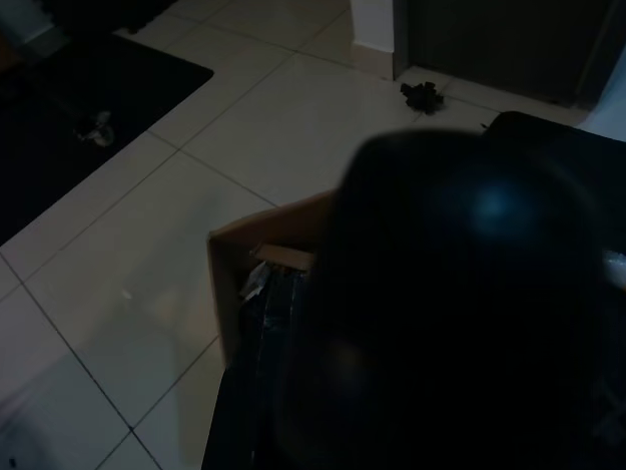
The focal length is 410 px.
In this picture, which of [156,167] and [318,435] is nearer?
[318,435]

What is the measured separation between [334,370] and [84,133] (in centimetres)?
115.6

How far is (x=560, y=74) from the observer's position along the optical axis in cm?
80.0

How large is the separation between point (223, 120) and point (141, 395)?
2.169 ft

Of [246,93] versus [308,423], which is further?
[246,93]

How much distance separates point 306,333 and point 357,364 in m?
0.012

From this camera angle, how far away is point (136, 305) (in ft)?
2.625

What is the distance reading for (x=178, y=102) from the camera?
1.099 meters

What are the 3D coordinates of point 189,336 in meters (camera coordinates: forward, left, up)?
(0.735, 0.226, -0.186)

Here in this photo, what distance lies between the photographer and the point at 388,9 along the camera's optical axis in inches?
34.58

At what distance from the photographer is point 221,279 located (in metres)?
0.639

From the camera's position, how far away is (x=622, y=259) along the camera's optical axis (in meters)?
0.589

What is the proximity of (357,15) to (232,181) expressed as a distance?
1.611ft

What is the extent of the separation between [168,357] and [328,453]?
2.429ft

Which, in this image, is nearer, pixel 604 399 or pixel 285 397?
pixel 285 397

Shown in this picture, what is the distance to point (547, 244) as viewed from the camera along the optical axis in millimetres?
103

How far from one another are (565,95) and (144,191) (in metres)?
0.957

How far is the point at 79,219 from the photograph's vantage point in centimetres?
94.8

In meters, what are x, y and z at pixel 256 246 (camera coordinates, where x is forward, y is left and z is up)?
(0.666, 0.093, -0.019)

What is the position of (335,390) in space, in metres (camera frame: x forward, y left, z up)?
(0.065, -0.004, -0.026)

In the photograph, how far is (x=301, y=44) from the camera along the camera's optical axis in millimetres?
1125

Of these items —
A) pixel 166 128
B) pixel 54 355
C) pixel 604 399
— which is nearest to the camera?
pixel 604 399

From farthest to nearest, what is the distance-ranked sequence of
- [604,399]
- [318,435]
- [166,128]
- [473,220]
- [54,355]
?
[166,128] > [54,355] > [604,399] > [473,220] > [318,435]
